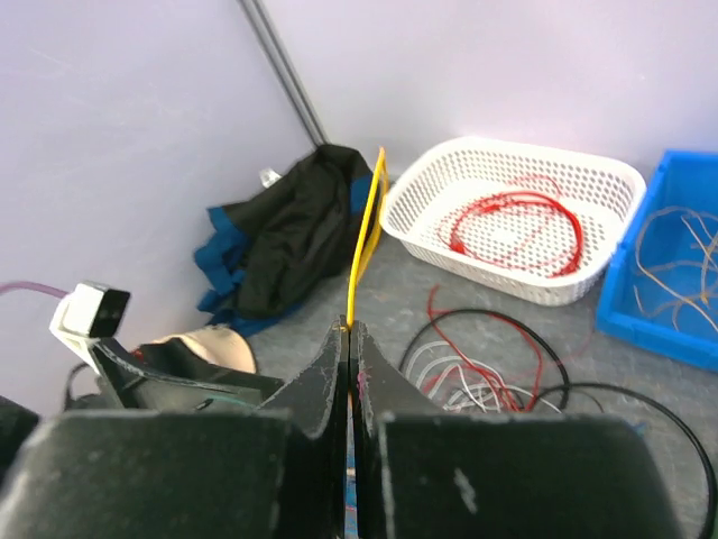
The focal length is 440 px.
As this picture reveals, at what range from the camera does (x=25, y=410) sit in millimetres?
317

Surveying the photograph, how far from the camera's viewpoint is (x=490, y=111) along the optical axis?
2.281 ft

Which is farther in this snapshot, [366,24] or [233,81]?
[233,81]

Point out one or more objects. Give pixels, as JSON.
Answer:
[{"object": "yellow cable", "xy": [366, 236]}]

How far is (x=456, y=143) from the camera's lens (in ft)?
2.526

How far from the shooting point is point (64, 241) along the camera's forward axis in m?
0.647

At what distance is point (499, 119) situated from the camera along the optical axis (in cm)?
69.7

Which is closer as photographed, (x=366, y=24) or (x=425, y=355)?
(x=425, y=355)

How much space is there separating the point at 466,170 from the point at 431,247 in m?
0.233

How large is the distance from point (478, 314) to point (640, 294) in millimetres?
205

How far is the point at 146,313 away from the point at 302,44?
22.20 inches

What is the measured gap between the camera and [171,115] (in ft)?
2.381

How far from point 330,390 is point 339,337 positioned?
1.45 inches

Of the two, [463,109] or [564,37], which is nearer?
[564,37]

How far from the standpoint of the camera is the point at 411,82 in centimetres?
73.9

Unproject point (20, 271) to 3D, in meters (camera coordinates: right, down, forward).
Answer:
(-0.474, 0.001, 0.612)

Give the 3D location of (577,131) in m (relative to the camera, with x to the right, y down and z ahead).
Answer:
(0.323, -0.203, 0.637)

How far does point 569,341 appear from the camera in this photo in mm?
559
